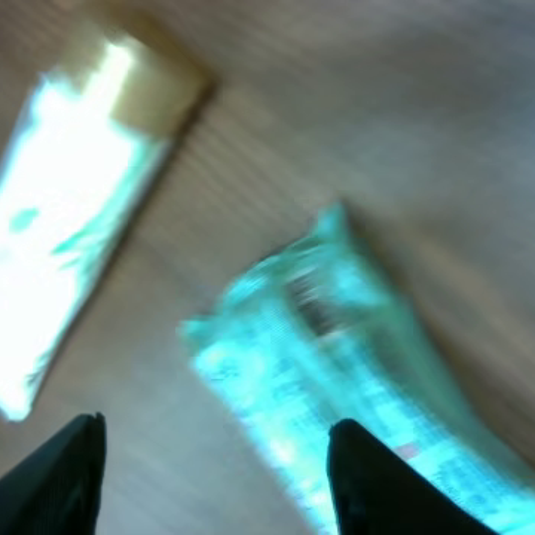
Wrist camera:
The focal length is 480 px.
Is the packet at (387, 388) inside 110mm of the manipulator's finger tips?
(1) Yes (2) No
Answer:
1
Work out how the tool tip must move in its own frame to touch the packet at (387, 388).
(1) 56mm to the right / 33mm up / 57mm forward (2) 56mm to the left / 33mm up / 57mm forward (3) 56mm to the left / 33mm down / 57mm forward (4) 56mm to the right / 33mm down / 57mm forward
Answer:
4
